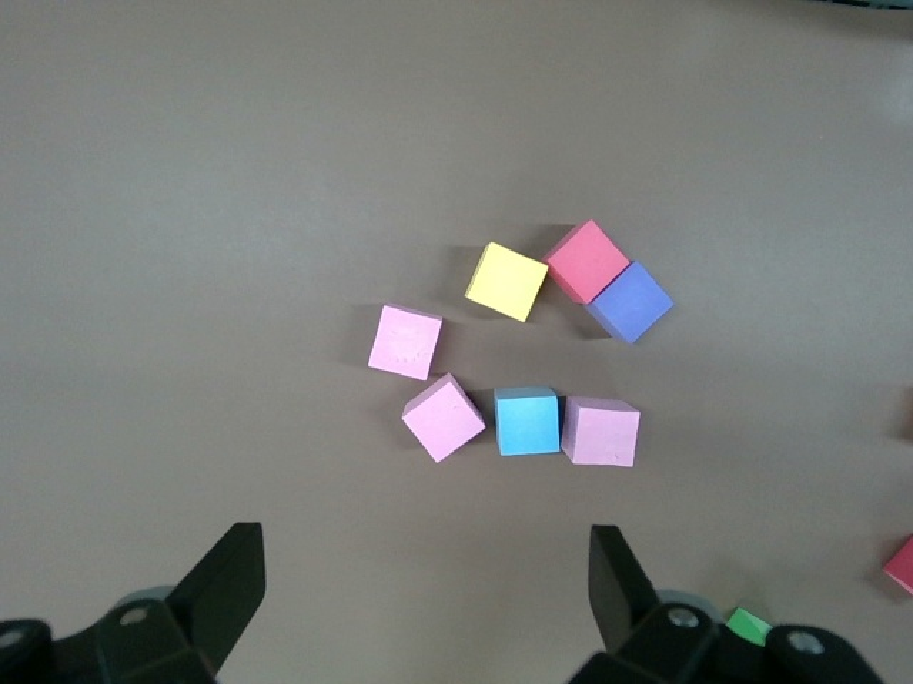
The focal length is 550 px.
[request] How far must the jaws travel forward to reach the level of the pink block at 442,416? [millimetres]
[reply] Roughly 395 millimetres ahead of the tips.
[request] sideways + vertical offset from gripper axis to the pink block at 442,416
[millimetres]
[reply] The gripper should go 9 millimetres left and 42 millimetres down.
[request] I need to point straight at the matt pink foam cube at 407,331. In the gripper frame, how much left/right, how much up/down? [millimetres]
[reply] Shift 44 millimetres left and 45 millimetres up.
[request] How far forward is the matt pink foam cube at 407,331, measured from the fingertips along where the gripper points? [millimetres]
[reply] Estimated 391 millimetres.
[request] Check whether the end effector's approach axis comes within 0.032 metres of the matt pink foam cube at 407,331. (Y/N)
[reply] N
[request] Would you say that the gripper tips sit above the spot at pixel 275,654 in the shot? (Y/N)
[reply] Y.
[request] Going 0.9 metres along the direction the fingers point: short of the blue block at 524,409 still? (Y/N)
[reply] N
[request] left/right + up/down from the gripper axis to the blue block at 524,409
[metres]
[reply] In gripper coordinates, pointing the fingers straight at the blue block at 524,409 calls for a shift of 0.074 metres right and 0.036 metres down.
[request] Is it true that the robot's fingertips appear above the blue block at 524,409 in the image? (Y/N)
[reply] N.
